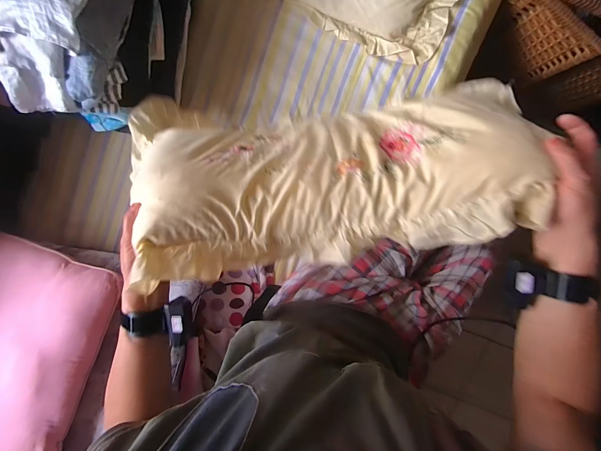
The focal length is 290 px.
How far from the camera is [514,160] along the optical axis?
353mm

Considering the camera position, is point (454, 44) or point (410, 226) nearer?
point (410, 226)

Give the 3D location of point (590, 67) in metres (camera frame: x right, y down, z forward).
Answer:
(0.717, -0.390, 0.714)

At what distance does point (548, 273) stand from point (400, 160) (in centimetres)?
23.9

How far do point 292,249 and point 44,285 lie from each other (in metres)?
0.46

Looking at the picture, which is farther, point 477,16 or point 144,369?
point 477,16

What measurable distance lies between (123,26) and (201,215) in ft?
1.18

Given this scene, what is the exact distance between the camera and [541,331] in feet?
1.22

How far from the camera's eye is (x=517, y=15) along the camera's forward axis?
2.195 ft

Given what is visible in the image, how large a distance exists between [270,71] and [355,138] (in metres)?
0.30

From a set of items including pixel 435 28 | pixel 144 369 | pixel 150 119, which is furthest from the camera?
pixel 435 28

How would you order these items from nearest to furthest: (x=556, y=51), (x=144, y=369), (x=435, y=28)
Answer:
(x=144, y=369) → (x=435, y=28) → (x=556, y=51)

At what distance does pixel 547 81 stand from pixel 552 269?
2.332 ft

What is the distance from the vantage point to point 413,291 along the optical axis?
61.1 cm

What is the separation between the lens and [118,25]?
0.45 m

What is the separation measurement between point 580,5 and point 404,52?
0.36 meters

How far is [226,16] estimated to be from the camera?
0.61 metres

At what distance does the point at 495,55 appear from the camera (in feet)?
3.03

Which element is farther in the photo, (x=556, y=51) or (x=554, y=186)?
(x=556, y=51)

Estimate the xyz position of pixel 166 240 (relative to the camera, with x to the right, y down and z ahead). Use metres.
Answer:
(-0.170, 0.019, 0.368)

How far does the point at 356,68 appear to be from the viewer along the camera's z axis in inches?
24.72

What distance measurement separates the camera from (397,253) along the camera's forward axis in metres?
0.59

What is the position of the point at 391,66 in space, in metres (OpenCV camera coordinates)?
(0.195, -0.343, 0.622)
